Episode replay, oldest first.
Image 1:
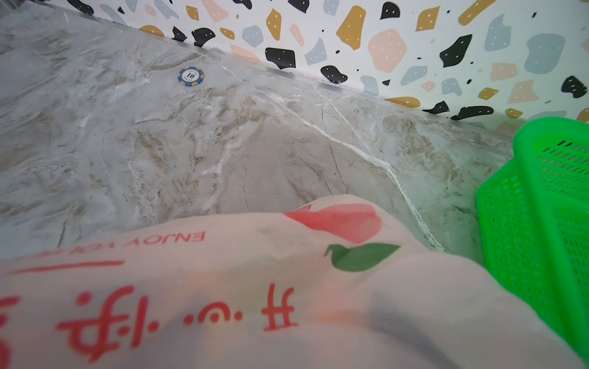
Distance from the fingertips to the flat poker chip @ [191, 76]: 361 millimeters.
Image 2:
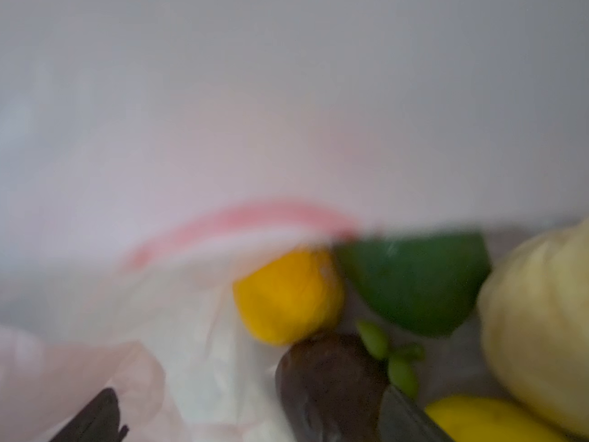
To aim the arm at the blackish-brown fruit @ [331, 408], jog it 37 millimeters to the right and 38 millimeters down.
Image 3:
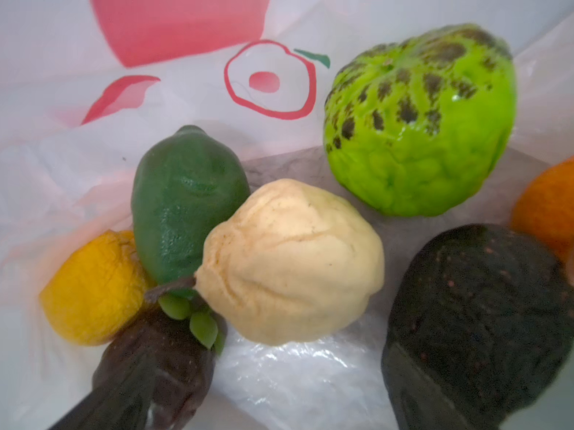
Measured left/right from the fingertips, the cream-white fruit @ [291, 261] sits 8 millimeters to the right.
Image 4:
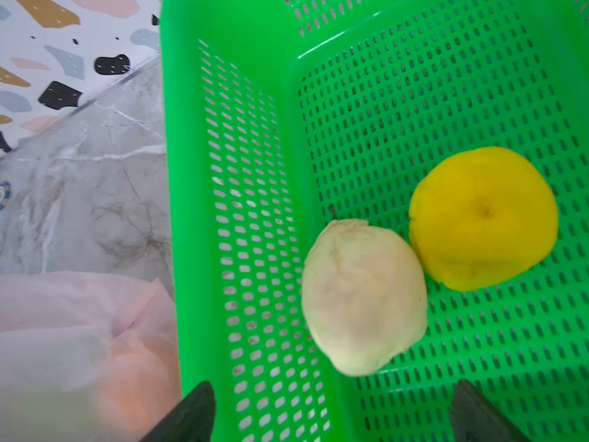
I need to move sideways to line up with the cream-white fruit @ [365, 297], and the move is 17 millimeters to the right.
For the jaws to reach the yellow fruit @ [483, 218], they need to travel 69 millimeters to the right, 38 millimeters up and 53 millimeters forward.
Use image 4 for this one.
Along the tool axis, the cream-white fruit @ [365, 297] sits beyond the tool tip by 46 millimeters.
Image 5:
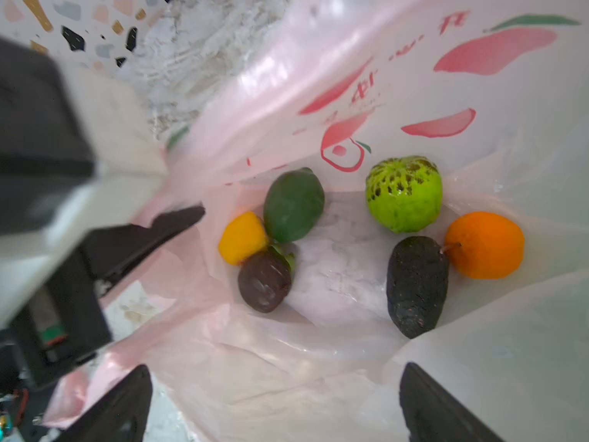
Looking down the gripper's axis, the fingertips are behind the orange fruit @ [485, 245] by 132 millimeters.
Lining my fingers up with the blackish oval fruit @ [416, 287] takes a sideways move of 127 millimeters to the right.
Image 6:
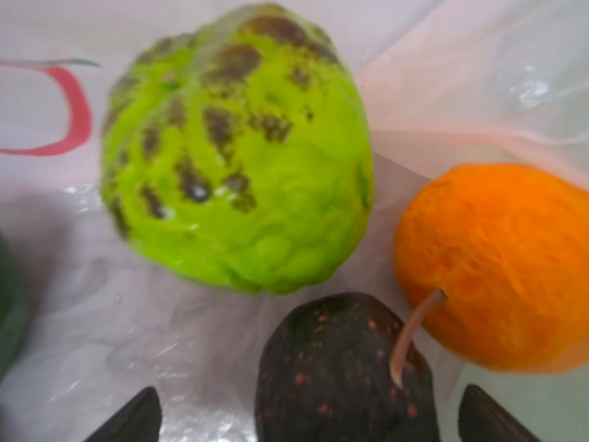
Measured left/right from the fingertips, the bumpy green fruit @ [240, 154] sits 12 millimeters to the left.
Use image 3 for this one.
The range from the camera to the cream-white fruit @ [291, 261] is 88 millimeters.
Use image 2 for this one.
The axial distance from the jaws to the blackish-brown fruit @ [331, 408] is 24 millimeters.
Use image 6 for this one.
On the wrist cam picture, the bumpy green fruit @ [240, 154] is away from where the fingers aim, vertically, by 73 millimeters up.
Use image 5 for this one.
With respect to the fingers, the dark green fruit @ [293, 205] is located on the right.
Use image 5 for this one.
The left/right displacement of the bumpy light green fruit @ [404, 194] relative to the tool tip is 122 millimeters to the right.
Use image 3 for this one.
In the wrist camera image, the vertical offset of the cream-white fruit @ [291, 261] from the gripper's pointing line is 34 millimeters up.
